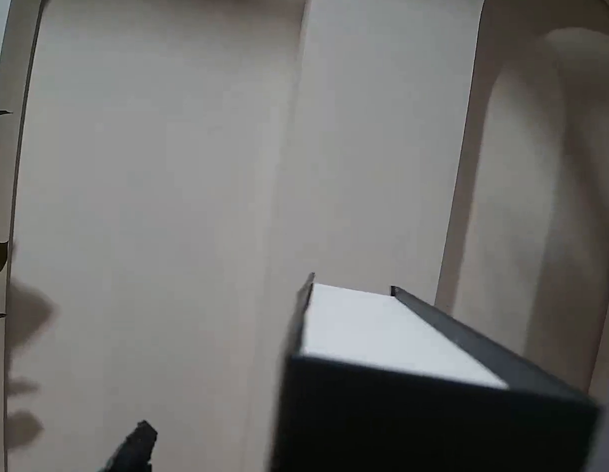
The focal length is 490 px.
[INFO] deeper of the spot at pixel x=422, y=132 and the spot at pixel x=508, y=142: the spot at pixel x=508, y=142
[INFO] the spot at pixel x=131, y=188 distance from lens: 1.5 metres
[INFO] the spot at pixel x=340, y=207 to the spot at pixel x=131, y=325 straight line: 0.7 metres
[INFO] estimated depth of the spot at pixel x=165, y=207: 1.5 metres
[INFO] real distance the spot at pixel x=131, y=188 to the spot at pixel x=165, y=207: 0.1 metres
